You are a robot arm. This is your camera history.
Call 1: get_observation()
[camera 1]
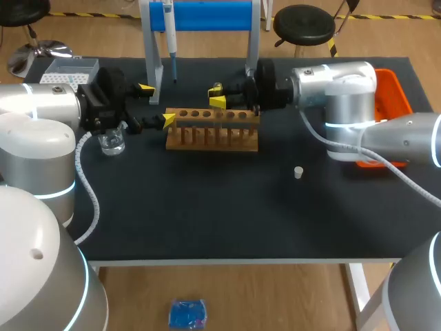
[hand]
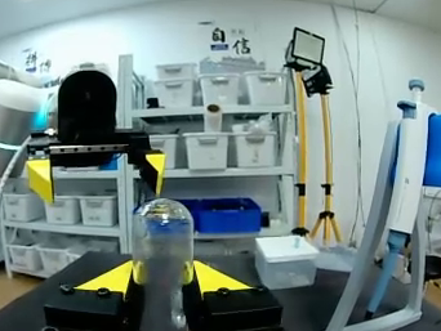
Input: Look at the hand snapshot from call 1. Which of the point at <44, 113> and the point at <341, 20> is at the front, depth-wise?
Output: Pretty sure it's the point at <44, 113>.
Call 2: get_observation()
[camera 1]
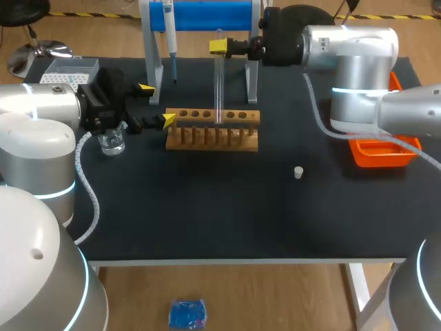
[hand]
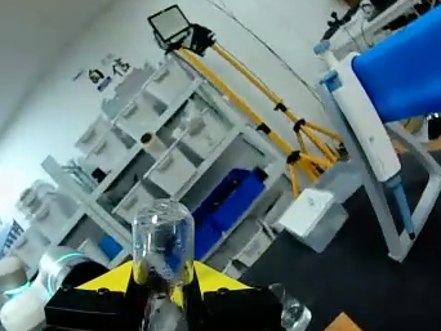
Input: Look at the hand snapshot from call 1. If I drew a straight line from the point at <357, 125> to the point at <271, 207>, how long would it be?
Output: Estimated: 115 cm.
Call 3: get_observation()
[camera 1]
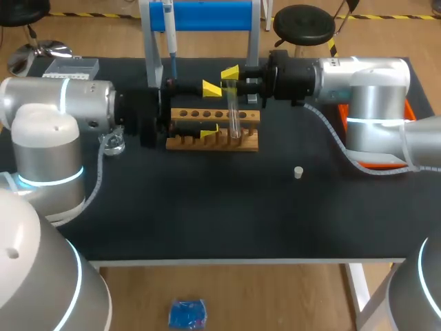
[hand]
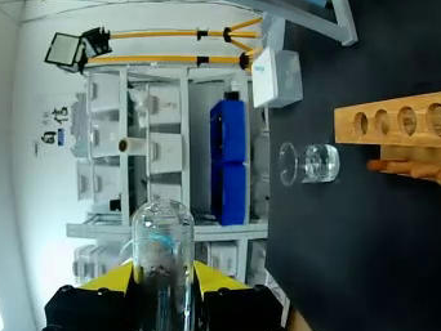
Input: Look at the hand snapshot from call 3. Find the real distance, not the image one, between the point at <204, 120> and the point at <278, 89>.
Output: approx 190 cm
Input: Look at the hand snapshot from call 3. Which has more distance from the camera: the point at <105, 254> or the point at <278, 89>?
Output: The point at <105, 254> is deeper.
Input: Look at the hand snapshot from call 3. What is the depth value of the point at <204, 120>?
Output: It's 237 cm away.
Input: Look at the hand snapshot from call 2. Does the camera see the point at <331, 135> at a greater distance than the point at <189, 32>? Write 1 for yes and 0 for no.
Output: 1
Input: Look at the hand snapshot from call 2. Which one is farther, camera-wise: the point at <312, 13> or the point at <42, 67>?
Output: The point at <312, 13>, I'd say.
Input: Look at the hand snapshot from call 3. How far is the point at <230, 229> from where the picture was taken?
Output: I'd say 190 cm.
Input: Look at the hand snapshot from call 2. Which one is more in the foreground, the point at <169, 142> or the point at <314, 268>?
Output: The point at <314, 268> is in front.
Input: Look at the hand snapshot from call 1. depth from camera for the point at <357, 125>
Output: Roughly 236 cm from the viewpoint.
